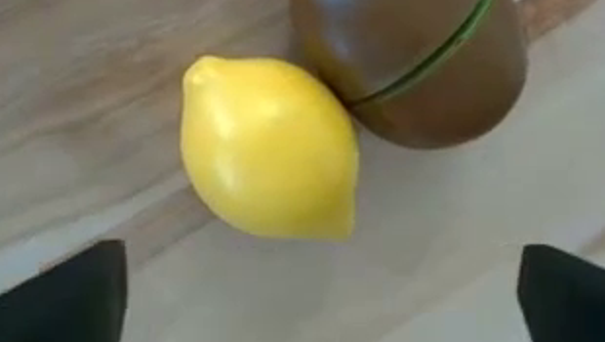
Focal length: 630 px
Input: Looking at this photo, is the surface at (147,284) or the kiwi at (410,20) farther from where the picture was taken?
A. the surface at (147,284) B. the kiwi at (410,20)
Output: A. the surface at (147,284)
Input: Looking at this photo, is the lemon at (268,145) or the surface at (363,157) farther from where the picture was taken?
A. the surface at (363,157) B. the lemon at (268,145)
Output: A. the surface at (363,157)
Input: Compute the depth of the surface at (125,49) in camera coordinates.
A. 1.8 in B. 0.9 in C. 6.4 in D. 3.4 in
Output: C. 6.4 in
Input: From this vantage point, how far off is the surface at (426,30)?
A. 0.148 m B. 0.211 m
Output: A. 0.148 m
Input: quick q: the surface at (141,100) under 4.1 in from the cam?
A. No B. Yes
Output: A. No
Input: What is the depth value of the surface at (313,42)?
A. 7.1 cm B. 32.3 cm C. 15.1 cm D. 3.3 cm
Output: C. 15.1 cm
